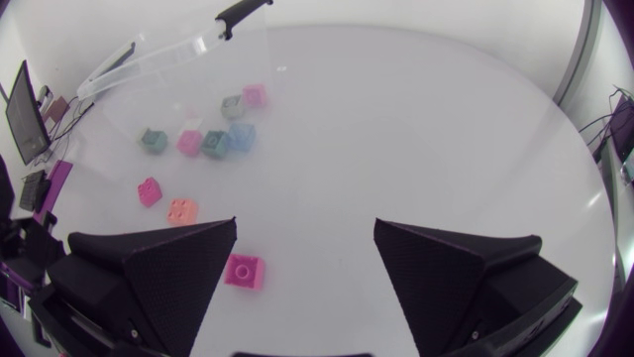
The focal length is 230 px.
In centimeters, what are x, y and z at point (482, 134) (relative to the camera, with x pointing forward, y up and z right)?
(27.3, 5.1, 27.4)

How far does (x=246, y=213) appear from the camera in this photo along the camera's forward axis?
0.246 meters

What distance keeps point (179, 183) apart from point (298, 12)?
22.37 inches

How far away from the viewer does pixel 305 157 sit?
28.4 centimetres

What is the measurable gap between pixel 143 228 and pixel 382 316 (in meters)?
0.314

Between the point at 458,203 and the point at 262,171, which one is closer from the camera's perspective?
the point at 458,203

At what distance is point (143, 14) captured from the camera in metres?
0.540

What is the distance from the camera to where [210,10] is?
25.6 centimetres

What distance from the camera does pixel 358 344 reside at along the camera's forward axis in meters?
0.153

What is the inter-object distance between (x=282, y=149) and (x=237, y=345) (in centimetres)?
24.1

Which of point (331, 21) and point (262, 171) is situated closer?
point (262, 171)

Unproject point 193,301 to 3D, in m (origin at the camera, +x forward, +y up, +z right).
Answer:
(0.061, -0.047, -0.040)

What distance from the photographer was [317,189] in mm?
255

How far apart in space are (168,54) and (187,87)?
4.5cm

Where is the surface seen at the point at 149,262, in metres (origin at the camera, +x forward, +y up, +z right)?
(0.044, -0.025, -0.041)

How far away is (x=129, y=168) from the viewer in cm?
32.0

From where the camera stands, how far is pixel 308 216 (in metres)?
0.237

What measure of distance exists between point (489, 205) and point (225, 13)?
0.352 m

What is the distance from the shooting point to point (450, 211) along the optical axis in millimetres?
215

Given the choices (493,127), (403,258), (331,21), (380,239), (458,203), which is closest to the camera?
(403,258)

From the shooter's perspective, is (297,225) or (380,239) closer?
(380,239)

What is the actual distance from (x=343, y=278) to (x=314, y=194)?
0.097 meters

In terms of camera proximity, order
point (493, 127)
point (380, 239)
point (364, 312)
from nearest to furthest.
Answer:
point (380, 239), point (364, 312), point (493, 127)
